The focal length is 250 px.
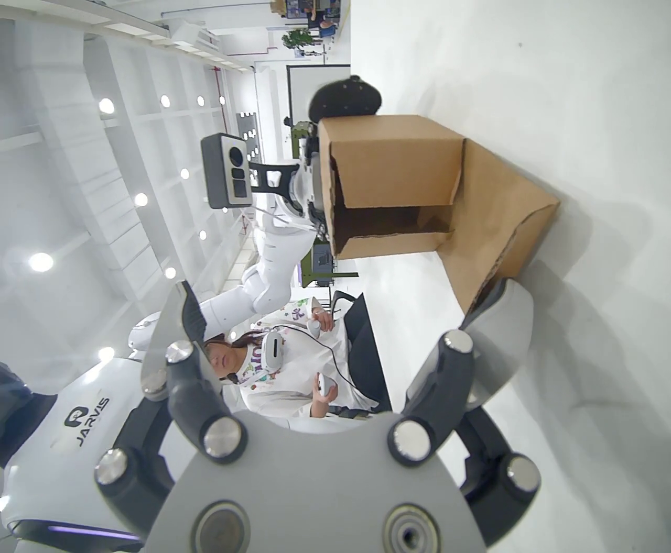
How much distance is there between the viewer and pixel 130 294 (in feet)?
14.135

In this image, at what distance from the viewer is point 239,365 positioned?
0.967 metres

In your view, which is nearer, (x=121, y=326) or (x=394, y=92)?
(x=394, y=92)

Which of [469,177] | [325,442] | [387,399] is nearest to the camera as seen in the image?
[325,442]

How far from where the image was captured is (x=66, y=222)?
346.3 centimetres

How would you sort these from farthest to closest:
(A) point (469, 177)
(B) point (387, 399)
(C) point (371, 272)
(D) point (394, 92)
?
(B) point (387, 399) > (C) point (371, 272) > (D) point (394, 92) > (A) point (469, 177)

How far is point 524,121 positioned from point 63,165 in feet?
17.327

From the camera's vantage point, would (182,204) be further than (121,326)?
Yes

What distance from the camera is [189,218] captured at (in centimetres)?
548.5

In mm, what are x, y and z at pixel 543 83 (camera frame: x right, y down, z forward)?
(75, -62, 82)

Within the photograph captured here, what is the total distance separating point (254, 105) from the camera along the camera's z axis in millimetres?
6323

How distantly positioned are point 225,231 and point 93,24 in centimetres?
456.7

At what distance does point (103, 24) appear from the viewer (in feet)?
10.788

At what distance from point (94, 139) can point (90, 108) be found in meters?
0.473

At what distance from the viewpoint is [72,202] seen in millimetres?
3574

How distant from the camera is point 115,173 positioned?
161.24 inches

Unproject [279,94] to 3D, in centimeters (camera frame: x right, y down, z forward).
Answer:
(-126.3, -394.5, 592.9)

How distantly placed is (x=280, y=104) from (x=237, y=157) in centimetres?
695.8

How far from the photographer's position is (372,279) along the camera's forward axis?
453mm

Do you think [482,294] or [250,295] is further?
[250,295]

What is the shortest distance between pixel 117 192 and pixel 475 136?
18.395 ft

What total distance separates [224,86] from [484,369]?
8.019 metres

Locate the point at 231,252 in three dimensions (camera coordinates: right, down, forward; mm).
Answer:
(-2674, -172, 6654)
